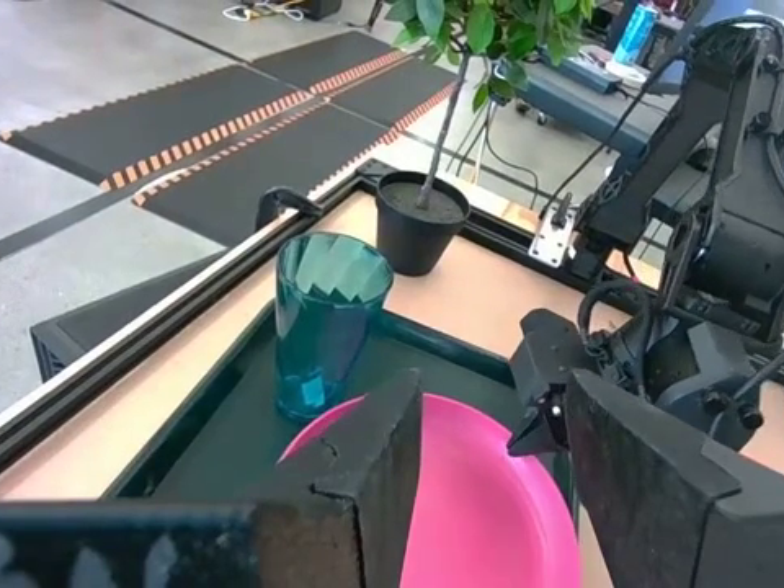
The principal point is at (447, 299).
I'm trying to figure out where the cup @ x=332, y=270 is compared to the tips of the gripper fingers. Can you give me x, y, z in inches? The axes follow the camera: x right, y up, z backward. (-4.5, 1.8, -14.6)
